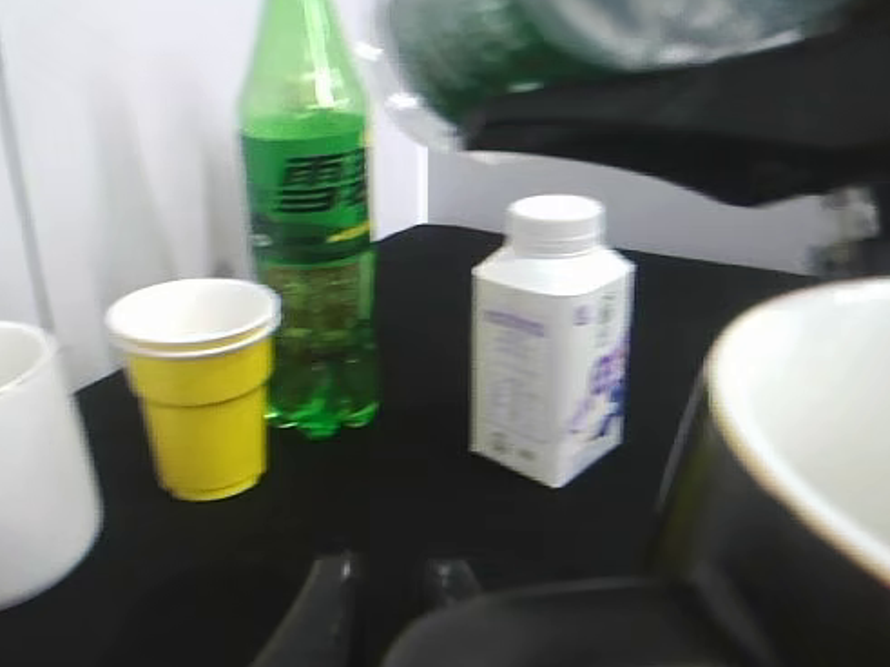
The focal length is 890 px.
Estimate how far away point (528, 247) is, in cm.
38.8
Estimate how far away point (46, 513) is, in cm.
34.4
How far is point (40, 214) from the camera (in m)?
0.469
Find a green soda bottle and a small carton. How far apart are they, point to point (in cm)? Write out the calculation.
Green soda bottle: at (305, 216), depth ≈ 40.5 cm
Small carton: at (551, 352), depth ≈ 38.3 cm
Offset in the image plane ≈ 12.4 cm
Depth offset = 40.5 - 38.3 = 2.2 cm
Total distance = sqrt(offset in the image plane^2 + depth offset^2) = sqrt(12.4^2 + 2.2^2) = 12.6 cm
